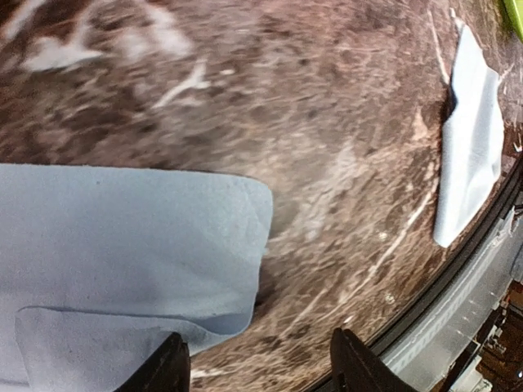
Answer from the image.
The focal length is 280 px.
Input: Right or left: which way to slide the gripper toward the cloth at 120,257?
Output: Left.
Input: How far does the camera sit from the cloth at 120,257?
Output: Approximately 7.4cm.
